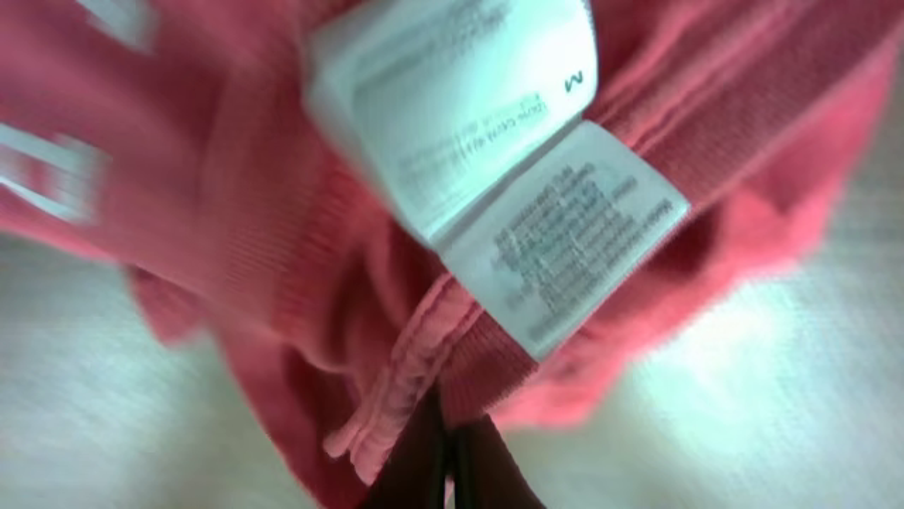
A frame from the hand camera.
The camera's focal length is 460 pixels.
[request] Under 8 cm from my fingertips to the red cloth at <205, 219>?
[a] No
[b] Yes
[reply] a
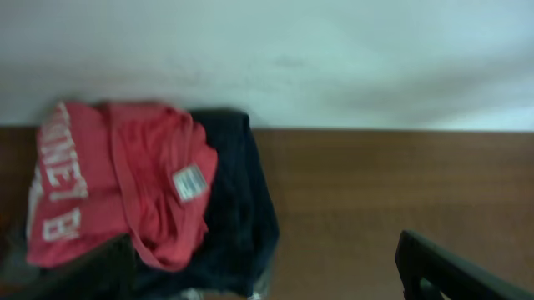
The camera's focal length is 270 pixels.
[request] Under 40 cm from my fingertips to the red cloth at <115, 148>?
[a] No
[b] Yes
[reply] b
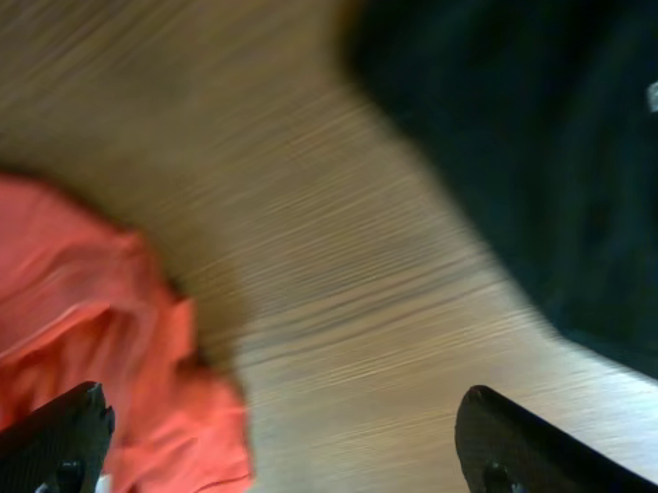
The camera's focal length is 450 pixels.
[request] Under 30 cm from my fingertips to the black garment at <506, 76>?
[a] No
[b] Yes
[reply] b
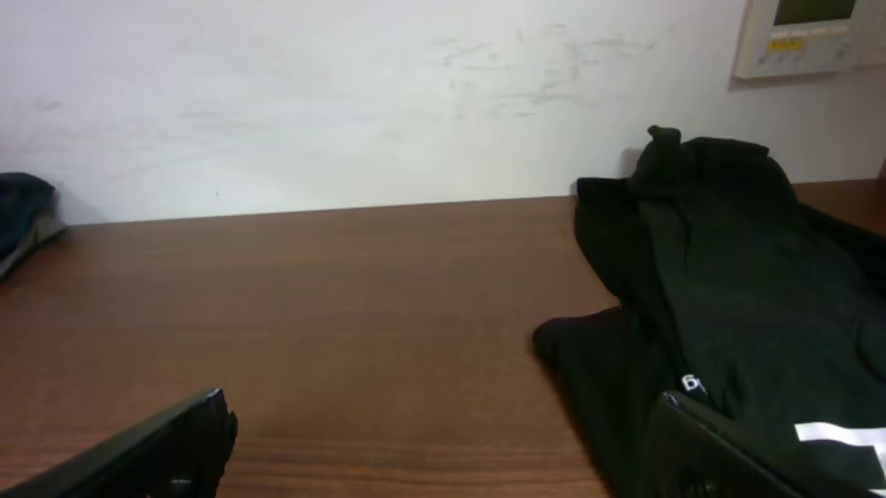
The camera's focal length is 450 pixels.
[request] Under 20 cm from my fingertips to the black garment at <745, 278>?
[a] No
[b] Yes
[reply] a
